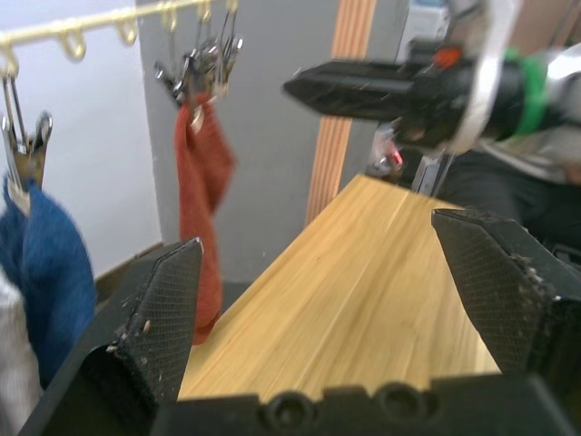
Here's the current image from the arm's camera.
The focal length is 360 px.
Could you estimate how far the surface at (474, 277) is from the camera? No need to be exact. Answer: The depth is 0.09 m.
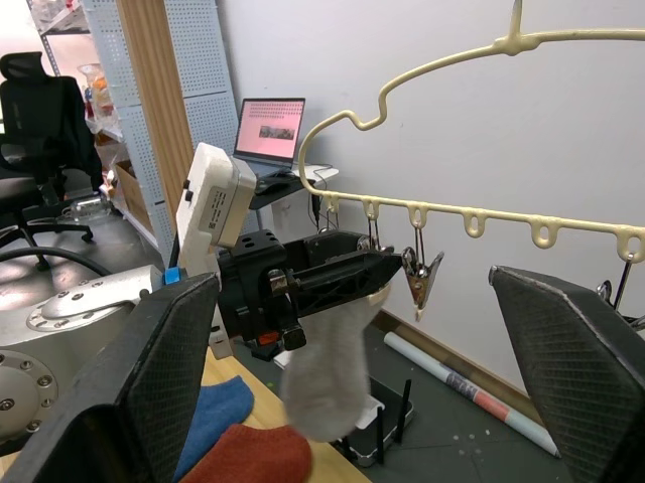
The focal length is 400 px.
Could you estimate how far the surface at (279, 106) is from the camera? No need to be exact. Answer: The depth is 1.34 m.
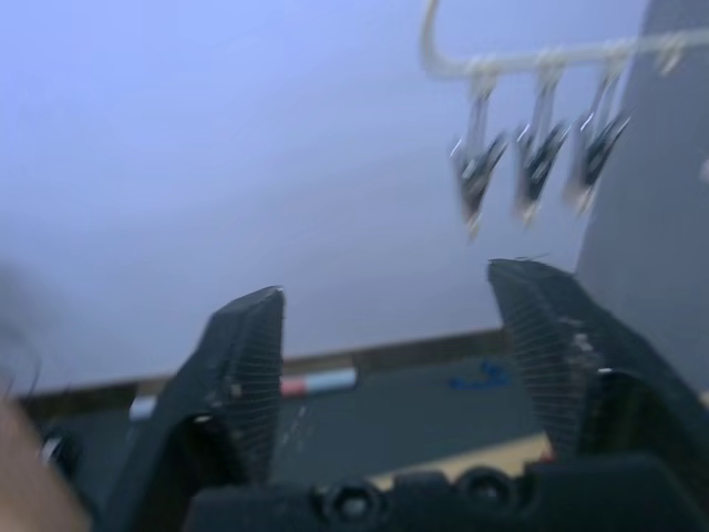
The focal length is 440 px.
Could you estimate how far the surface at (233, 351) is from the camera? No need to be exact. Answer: The depth is 0.07 m.
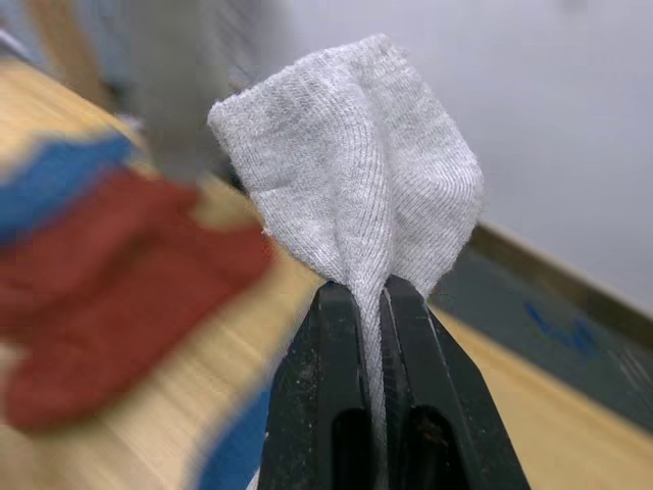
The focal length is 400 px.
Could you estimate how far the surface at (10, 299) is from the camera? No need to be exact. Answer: The depth is 0.25 m.
